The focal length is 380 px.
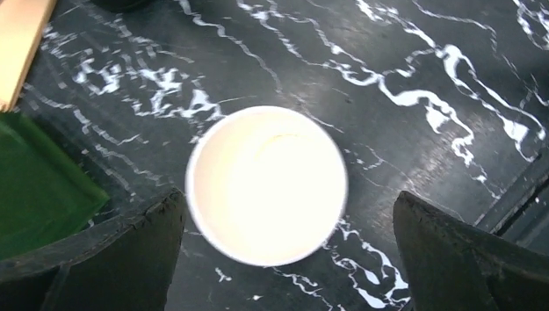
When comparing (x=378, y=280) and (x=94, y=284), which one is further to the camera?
(x=378, y=280)

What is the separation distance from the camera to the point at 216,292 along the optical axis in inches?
13.14

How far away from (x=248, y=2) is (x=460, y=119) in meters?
0.199

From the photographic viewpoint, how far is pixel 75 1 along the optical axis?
0.344m

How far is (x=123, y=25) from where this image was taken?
33.8cm

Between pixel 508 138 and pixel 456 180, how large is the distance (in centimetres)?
5.2

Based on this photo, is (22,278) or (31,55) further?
(31,55)

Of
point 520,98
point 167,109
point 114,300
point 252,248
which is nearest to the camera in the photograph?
point 114,300

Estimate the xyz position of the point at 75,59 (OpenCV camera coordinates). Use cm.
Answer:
(-17.8, -8.6, 34.6)

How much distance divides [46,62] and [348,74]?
271 millimetres

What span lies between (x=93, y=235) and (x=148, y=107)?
0.835 ft

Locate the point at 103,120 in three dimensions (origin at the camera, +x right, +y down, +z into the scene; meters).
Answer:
(-0.152, -0.031, 0.344)

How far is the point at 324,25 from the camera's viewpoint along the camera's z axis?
12.18 inches

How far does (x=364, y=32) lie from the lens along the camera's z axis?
304 mm

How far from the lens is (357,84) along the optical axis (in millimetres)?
307

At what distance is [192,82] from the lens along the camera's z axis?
329mm

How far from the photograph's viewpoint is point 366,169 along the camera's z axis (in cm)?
30.9
